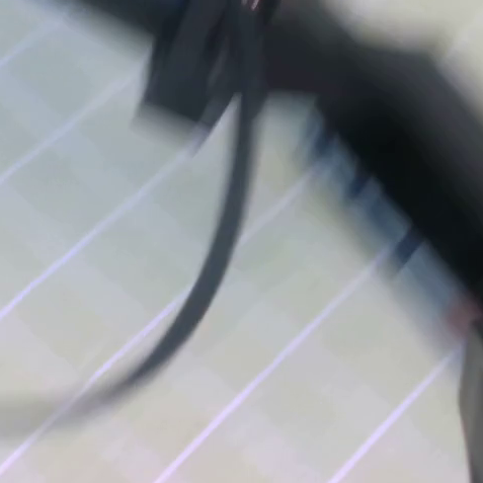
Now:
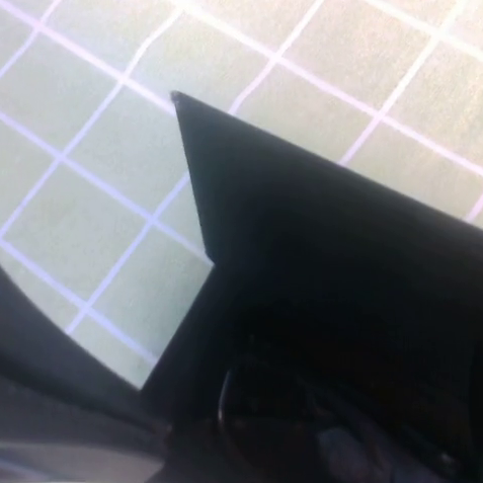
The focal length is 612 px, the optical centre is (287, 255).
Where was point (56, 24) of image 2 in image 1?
out of view
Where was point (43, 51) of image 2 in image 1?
out of view
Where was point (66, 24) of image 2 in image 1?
out of view
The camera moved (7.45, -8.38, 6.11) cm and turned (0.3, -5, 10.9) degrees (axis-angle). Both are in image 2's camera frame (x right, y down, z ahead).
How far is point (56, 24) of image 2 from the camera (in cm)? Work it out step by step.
In image 1: out of view, so can't triangulate
Depth ≈ 26.5 cm
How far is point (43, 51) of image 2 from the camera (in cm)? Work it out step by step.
In image 1: out of view, so can't triangulate
Depth ≈ 26.3 cm
